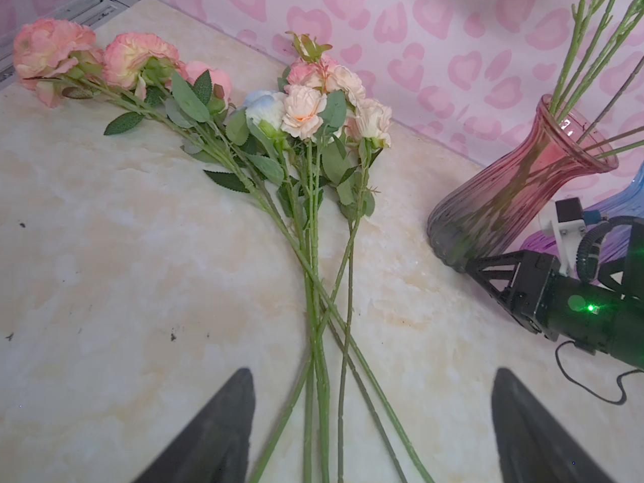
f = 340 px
If the red vase stays put and the peach-pink bloom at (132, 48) is nudged sideways toward it, is the peach-pink bloom nudged left or right? Return JSON. Answer: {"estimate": "right"}
To set a block down between the peach-pink bloom and the red vase in the image, which side of the red vase should it go on, left or right? Return JSON. Answer: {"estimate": "left"}
If y grows downward from the top of the photo, does the peach-pink bloom have a bigger y than the red vase? Return JSON. Answer: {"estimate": "no"}
